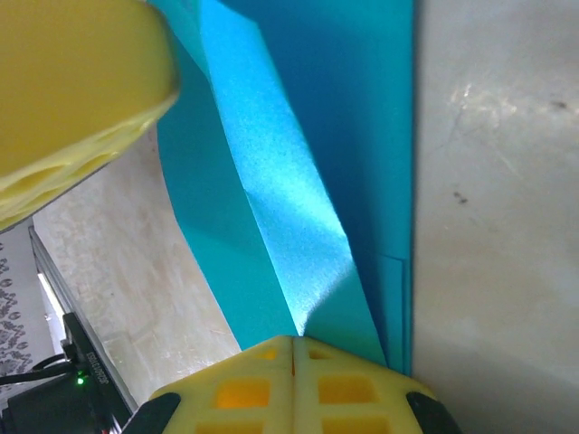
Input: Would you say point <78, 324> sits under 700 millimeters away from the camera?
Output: yes
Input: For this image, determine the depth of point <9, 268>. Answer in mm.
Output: Roughly 513 millimeters.
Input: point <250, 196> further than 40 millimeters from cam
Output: yes
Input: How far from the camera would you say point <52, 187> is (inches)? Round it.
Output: Its depth is about 3 inches.
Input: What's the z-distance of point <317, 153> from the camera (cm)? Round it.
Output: It's about 7 centimeters away.
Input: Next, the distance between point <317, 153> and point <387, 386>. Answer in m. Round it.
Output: Roughly 0.05 meters.
